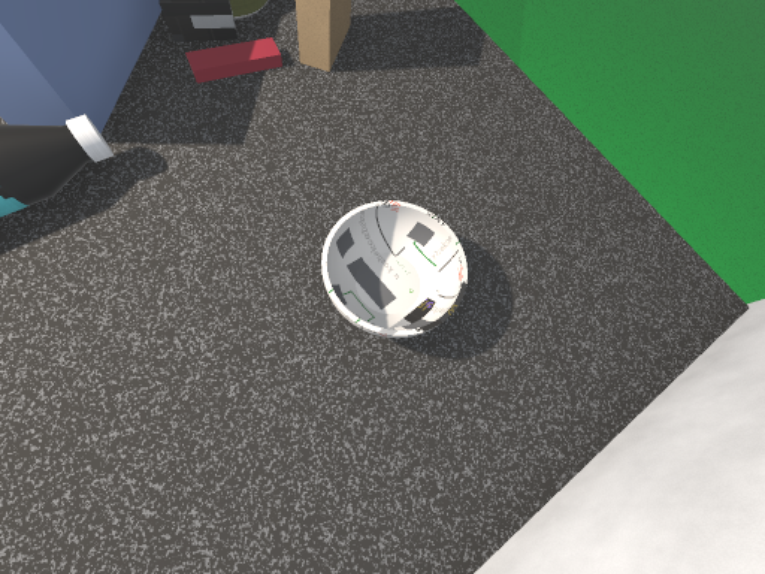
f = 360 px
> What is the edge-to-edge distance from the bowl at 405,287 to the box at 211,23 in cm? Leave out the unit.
24.2
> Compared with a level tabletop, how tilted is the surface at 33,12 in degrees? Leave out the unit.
90
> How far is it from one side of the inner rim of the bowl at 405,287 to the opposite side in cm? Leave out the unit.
9.4
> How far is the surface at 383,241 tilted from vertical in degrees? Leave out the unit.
51
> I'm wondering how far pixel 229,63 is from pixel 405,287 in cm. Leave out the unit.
26.2
